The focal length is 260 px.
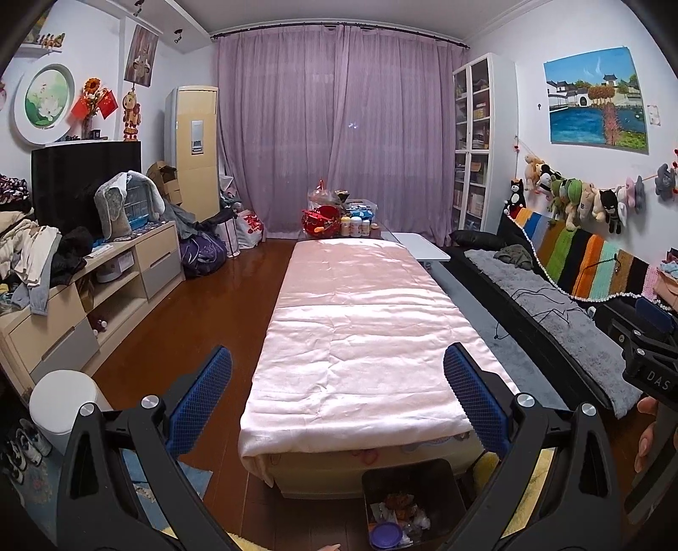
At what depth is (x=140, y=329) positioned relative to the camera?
1166mm

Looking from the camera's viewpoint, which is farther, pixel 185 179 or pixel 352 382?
pixel 185 179

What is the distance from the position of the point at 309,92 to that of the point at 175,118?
4.346 ft

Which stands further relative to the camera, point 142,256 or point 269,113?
point 269,113

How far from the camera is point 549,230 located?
137.2cm

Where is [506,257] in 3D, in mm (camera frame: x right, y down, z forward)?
(1190, -114, 1588)

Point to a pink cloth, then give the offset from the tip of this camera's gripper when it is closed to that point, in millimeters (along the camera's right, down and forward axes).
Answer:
(356,339), offset (39, 120, 463)

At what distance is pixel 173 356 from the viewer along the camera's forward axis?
102.6 cm

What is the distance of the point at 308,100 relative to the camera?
2.188 meters

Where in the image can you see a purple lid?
(386,534)

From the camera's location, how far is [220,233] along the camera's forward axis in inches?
84.16

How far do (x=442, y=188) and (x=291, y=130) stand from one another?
66.40 inches

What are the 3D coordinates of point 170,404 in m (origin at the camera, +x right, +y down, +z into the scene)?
(-0.058, 0.045, 0.068)

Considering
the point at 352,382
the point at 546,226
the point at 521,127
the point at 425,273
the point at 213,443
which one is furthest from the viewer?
the point at 521,127

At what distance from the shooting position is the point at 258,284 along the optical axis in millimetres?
1777

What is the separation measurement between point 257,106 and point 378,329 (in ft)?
8.457

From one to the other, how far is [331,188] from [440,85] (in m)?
1.711

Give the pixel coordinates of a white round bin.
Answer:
(59, 403)

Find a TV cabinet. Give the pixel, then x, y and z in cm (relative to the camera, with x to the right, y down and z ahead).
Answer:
[119,271], at (-124.3, -0.7, 108.3)

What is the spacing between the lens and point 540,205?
152.6cm

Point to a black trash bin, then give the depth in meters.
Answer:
(441, 479), 0.382 meters

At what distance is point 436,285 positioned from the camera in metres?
0.861
